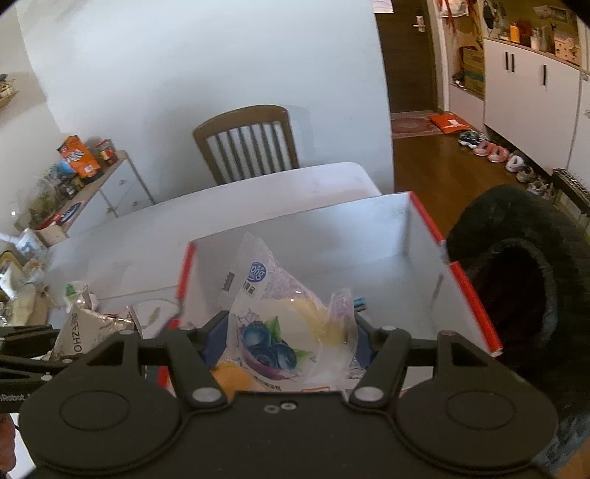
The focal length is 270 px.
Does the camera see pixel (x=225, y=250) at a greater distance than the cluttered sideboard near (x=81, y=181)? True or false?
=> false
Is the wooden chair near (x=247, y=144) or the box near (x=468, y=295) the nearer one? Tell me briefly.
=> The box, I think.
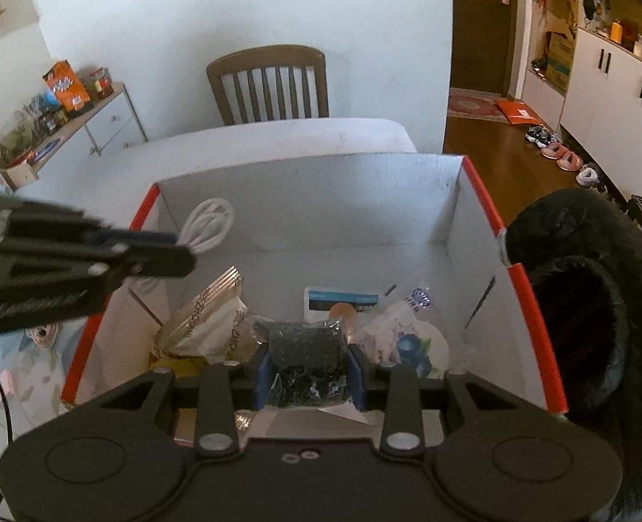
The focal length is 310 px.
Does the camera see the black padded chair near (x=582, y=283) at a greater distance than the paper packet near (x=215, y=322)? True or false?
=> true
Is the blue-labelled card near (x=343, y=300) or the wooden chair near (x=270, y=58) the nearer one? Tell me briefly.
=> The blue-labelled card, I think.
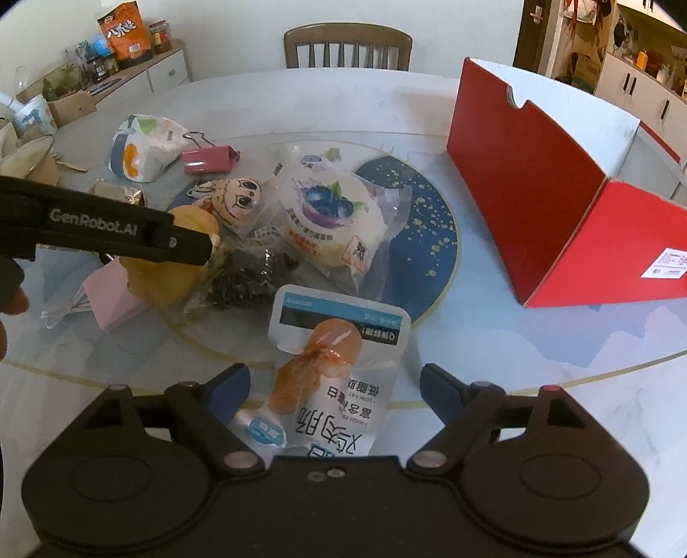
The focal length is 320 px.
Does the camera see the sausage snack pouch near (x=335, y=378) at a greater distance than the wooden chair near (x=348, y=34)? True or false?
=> false
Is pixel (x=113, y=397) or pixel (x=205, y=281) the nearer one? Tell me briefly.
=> Pixel (x=113, y=397), I think.
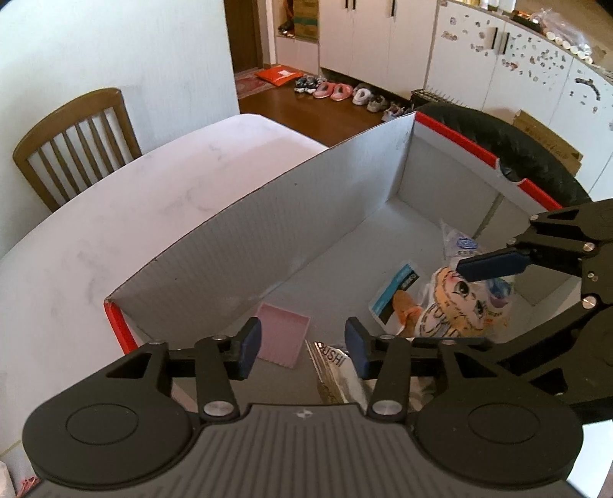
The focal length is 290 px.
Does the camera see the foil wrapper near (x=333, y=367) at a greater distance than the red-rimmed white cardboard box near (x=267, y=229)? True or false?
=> false
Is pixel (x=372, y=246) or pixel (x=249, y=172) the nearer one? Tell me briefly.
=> Pixel (x=372, y=246), I think.
